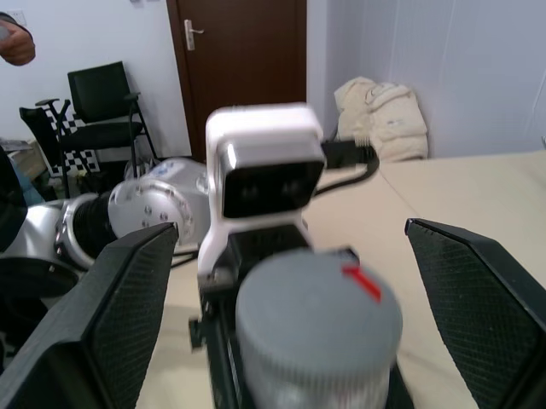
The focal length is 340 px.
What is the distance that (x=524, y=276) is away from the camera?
65 mm

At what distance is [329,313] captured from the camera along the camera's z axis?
0.294 ft

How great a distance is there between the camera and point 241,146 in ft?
0.41

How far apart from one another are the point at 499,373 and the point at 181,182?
0.720ft

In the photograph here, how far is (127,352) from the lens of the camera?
0.07 meters

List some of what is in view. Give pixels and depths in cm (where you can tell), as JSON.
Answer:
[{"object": "lid", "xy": [316, 325], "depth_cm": 8.6}, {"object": "chair", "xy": [97, 112]}]

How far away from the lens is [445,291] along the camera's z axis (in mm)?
82

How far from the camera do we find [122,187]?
10.45 inches

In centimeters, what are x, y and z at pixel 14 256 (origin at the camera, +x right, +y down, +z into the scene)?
(-19.9, 4.2, 25.9)

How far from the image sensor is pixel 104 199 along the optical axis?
0.898ft

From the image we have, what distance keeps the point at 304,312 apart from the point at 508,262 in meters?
0.05

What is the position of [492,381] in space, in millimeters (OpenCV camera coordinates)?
(45, 35, 66)

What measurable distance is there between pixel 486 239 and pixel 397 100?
1134mm

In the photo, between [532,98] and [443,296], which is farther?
[532,98]

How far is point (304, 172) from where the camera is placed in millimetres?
137

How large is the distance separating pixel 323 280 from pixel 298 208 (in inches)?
2.56

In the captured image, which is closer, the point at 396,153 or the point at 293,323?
the point at 293,323

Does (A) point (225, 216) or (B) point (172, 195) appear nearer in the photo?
(A) point (225, 216)
